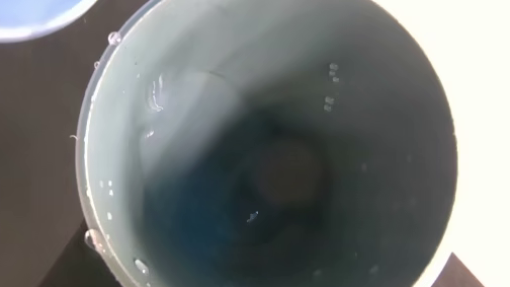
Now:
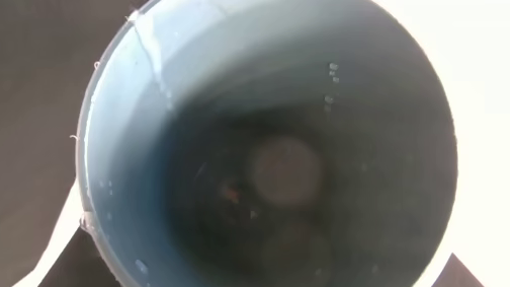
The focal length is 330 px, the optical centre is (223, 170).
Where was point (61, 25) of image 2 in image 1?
hidden
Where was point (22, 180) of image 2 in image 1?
hidden
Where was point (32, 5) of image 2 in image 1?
hidden
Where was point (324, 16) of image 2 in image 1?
moved
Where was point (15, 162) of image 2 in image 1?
hidden
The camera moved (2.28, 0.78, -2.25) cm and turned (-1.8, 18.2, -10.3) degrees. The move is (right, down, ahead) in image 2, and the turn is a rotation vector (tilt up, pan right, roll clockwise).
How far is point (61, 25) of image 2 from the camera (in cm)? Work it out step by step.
Match in image 1: hidden, so can't triangulate
Depth ≈ 29.1 cm
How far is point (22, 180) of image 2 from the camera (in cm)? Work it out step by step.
Match in image 1: hidden, so can't triangulate
Depth ≈ 31.9 cm
